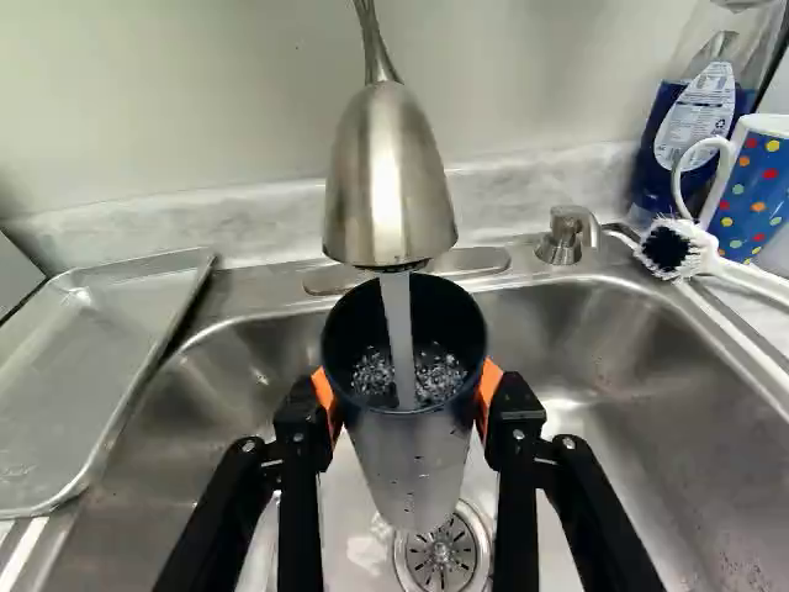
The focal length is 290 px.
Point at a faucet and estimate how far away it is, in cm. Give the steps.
Pixel: (571, 221)
Edges: (560, 264), (582, 207)
Span in the image = sqrt((582 - 560)**2 + (264 - 207)**2) = 61 px
True span ~ 7.3 cm
Depth = focal length * true span / span in the image = 290 * 7.3 / 61 = 34.7 cm
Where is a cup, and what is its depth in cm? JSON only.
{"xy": [412, 487], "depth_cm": 13.6}
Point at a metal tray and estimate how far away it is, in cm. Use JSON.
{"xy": [80, 345], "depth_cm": 33.0}
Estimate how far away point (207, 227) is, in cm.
39.8
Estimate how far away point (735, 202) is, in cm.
28.9
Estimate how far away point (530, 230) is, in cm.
42.9
